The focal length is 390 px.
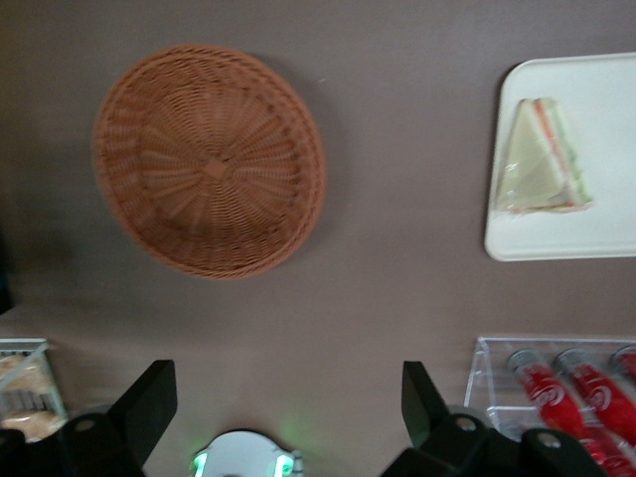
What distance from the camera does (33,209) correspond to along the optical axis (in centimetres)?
56.9

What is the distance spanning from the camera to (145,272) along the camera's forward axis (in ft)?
1.98

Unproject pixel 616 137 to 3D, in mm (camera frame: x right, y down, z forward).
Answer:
(381, -137, 494)

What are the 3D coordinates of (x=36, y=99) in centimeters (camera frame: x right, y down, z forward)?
(-37.7, -19.1, 50.8)

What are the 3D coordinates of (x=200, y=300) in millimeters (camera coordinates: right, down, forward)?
(-194, 92, 619)

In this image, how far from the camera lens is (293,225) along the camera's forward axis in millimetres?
517

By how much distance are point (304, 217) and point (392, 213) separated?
132 mm

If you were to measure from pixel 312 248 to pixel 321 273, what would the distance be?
4.4cm

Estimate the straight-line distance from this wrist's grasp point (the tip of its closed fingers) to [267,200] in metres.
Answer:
0.39

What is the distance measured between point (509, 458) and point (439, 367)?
59.2 centimetres

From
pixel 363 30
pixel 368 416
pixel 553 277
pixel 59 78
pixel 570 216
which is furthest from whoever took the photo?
pixel 368 416

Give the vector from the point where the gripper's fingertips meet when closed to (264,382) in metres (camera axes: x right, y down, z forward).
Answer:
(-0.087, 0.192, 0.516)

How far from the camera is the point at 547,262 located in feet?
1.86

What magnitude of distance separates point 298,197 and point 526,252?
1.112ft

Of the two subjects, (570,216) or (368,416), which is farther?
(368,416)

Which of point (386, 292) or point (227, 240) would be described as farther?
point (386, 292)

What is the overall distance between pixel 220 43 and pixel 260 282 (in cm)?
33.5

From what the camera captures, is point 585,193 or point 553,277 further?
point 553,277

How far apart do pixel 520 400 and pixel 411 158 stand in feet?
1.55

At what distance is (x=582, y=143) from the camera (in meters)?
0.50

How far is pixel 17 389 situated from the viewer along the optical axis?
670 millimetres

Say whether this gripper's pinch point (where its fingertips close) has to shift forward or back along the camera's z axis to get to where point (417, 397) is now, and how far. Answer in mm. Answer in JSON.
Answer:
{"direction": "back", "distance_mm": 41}

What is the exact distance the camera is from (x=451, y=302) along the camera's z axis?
0.60 metres

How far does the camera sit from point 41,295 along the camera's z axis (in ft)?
2.06

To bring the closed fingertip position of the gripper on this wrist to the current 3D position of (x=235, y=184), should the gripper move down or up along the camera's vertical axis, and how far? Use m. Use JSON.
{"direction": "up", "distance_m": 0.133}

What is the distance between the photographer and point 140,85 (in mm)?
458

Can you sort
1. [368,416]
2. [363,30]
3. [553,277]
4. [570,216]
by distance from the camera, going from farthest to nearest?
[368,416] → [553,277] → [570,216] → [363,30]
